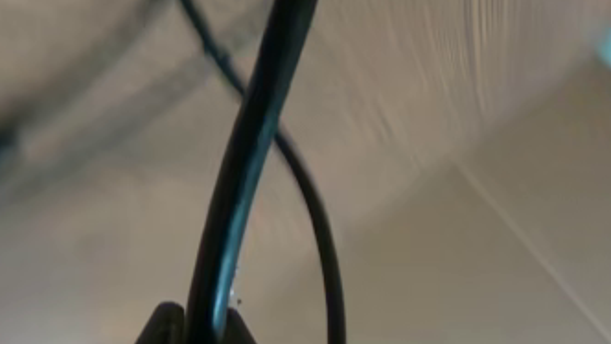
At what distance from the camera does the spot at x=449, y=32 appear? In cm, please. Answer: ~42.4 centimetres
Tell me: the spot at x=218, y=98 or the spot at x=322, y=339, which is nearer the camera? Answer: The spot at x=218, y=98
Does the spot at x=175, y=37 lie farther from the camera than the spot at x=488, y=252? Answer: No
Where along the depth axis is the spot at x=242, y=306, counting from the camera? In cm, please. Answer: ~81.9 centimetres
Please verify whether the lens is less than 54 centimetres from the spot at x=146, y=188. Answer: Yes
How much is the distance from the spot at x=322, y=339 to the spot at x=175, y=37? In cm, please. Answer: ~67.2 centimetres
